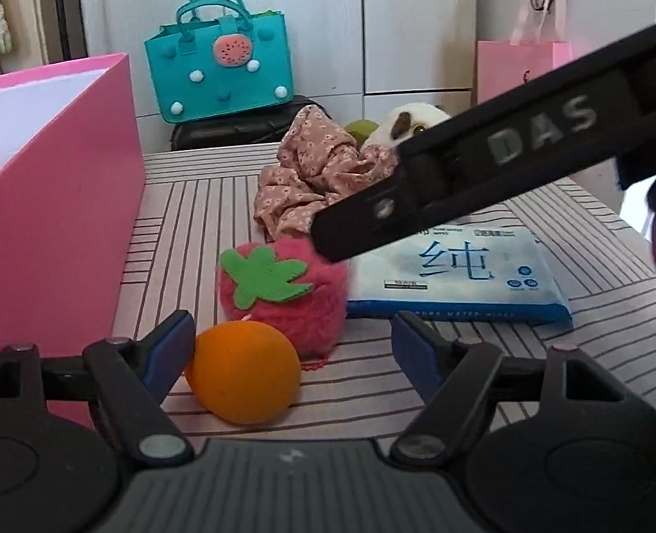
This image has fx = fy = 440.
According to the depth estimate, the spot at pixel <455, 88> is 117.2 cm from the camera.
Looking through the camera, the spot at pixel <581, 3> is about 66.1 cm away.
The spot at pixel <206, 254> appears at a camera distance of 26.4 cm.
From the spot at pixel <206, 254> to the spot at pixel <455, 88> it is 113.1 cm.
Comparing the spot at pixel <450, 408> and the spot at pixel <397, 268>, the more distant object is the spot at pixel <397, 268>.
